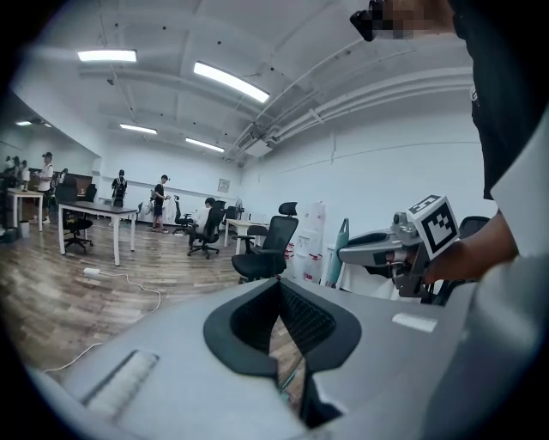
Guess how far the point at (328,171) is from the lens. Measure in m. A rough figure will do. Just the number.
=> 2.17
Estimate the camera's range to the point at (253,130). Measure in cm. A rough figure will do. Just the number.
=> 307
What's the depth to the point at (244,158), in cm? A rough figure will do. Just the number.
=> 504
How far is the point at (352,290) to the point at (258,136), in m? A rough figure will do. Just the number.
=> 3.87
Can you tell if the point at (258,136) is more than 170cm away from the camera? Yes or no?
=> yes
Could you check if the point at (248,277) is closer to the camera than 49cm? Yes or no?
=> no
